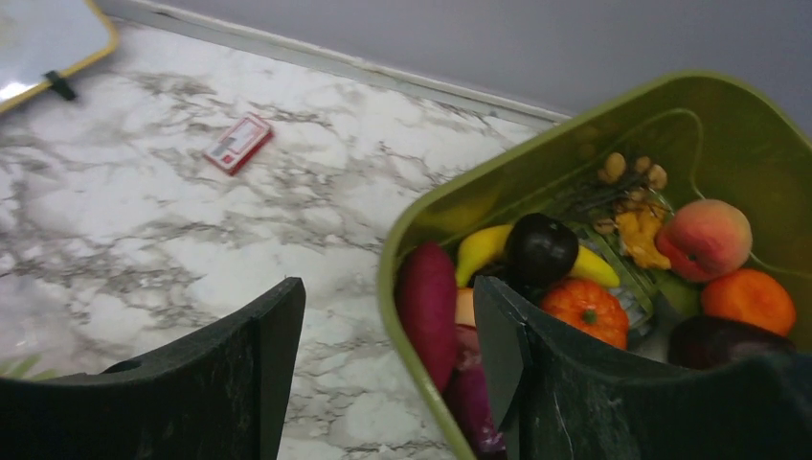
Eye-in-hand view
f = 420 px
Question: From the jaws, how far left or right is the tub at (x=737, y=134)?
A) left: 311 mm
B) right: 311 mm
Answer: B)

Question: Does the TCP fall short of the dark plum at (x=541, y=247) after 200 mm along its heading?
A) No
B) Yes
Answer: A)

Question: Checking: how far is the tub at (x=737, y=134) from my camera right now?
A) 213 mm
B) 375 mm
Answer: B)

Question: State whether the dark plum at (x=541, y=247) appears left or right of the gripper.
A) right
B) left
Answer: A)

